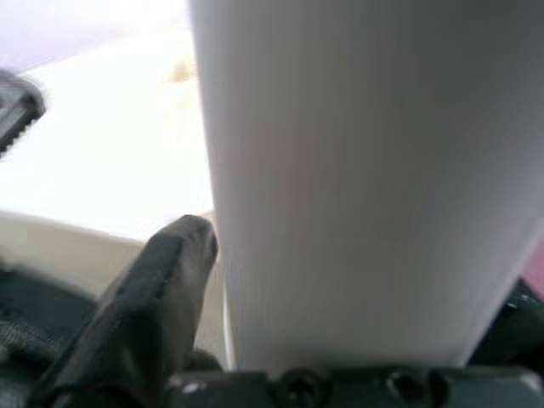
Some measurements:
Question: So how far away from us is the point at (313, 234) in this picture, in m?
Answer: ~0.061 m.

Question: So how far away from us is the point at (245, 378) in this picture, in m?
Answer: ~0.056 m.

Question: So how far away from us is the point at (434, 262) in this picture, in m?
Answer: ~0.059 m.

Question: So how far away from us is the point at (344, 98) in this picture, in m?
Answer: ~0.048 m.

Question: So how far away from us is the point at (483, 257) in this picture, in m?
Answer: ~0.062 m.

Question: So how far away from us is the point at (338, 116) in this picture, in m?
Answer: ~0.049 m.

